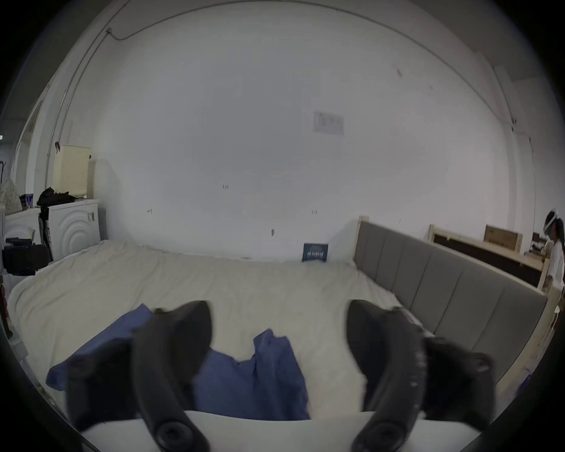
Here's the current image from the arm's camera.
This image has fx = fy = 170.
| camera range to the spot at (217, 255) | 1.164 metres. |
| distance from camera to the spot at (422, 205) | 1.188 metres. |
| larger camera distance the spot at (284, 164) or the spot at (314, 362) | The spot at (284, 164). |
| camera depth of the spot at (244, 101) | 0.988 metres. |
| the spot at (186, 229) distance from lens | 1.124 metres. |
